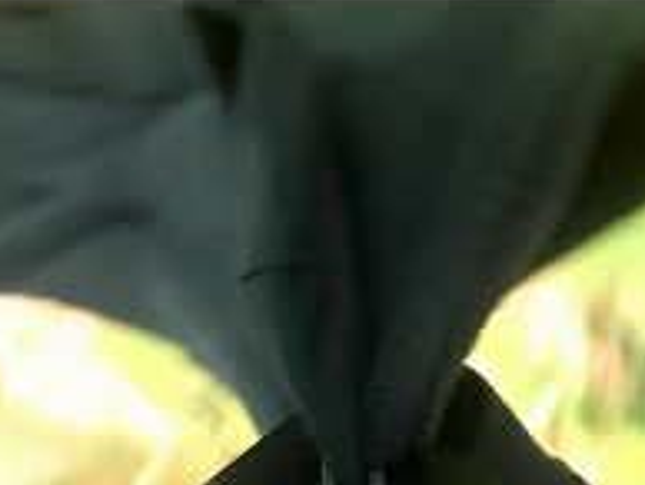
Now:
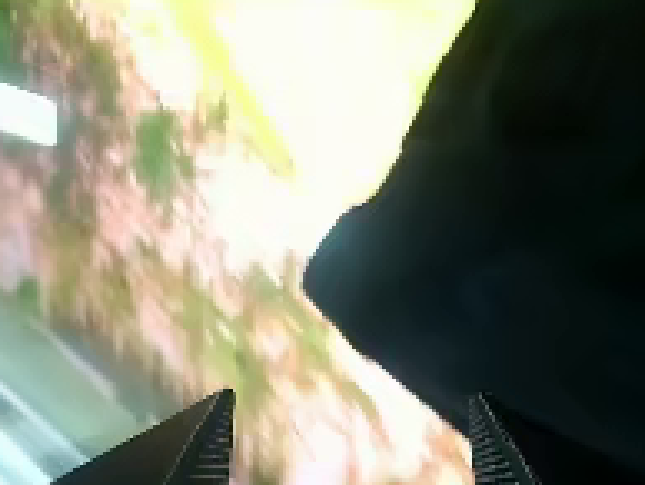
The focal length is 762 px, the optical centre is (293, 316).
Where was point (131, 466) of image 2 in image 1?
on the gripper
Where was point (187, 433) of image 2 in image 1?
on the gripper
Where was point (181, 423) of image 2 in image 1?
on the gripper
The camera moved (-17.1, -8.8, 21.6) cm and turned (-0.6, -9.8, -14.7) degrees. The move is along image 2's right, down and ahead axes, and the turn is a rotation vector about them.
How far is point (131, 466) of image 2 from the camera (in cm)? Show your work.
Same point in image 1: it moves with the camera, so can't triangulate
Depth by eye ~ 13.2 cm
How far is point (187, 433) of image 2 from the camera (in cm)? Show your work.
Same point in image 1: it moves with the camera, so can't triangulate
Depth by eye ~ 14.8 cm
